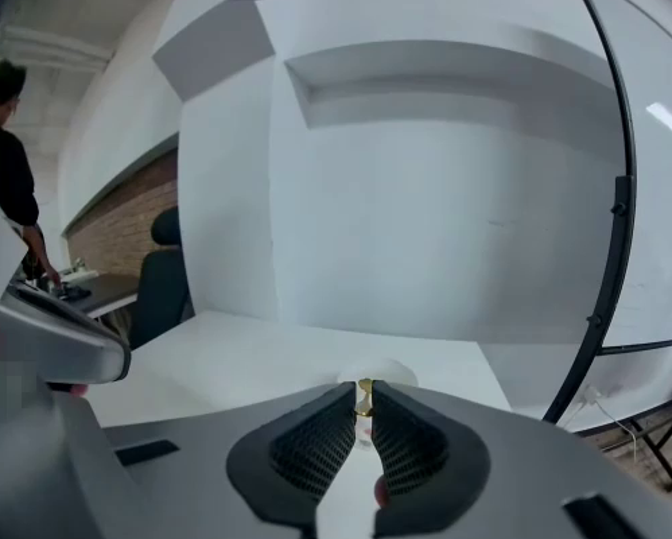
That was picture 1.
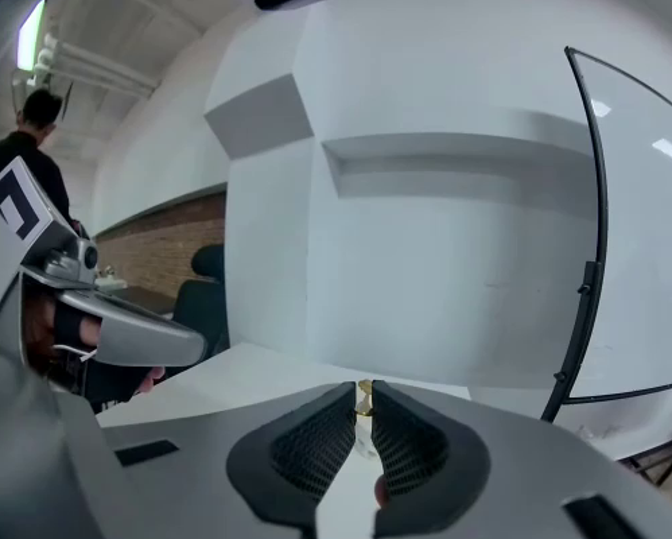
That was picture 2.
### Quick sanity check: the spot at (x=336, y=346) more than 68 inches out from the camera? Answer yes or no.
No.

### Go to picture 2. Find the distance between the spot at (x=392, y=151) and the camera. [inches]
24.7

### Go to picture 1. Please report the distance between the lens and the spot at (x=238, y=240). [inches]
20.7

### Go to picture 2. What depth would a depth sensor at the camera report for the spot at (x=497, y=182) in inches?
20.5

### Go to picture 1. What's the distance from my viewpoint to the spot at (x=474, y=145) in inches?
17.1

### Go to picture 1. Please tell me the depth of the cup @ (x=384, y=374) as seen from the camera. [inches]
9.8

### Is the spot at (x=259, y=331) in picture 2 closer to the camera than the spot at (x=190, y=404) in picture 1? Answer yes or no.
No.

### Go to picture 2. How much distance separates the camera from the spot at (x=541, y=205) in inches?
18.0

